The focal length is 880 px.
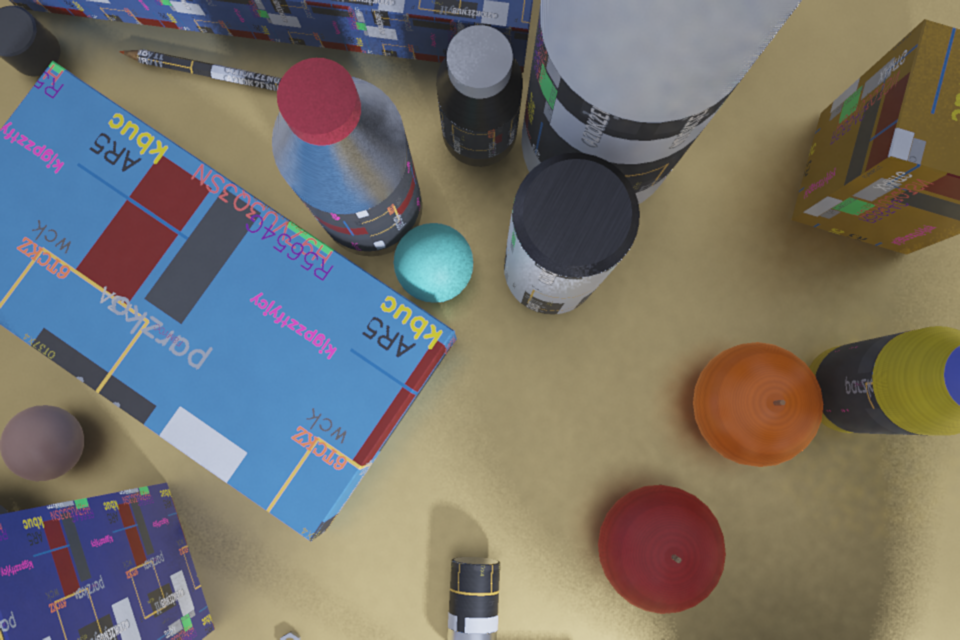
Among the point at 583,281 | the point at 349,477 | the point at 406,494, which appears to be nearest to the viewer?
the point at 583,281

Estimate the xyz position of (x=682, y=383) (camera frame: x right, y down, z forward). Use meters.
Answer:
(0.112, 0.035, 0.487)

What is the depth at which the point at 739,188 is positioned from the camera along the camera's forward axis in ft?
1.64

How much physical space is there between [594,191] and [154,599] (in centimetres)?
27.6

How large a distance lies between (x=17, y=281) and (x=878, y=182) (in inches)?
16.68

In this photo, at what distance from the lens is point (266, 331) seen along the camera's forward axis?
0.44m

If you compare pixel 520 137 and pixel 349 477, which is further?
pixel 520 137

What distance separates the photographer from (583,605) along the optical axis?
1.553 ft

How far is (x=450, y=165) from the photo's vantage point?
50.1 cm

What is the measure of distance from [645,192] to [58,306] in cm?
30.9

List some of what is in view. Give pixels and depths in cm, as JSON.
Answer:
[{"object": "box", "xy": [891, 149], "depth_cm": 37.9}]

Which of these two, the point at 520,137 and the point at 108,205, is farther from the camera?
the point at 520,137

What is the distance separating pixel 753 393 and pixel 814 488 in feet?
0.30

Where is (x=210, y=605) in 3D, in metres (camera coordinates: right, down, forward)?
(-0.145, 0.154, 0.473)

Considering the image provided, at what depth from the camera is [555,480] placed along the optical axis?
481 mm

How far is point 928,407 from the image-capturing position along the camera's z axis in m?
0.37

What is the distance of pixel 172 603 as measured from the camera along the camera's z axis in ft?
1.41

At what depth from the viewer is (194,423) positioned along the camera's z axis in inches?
17.20
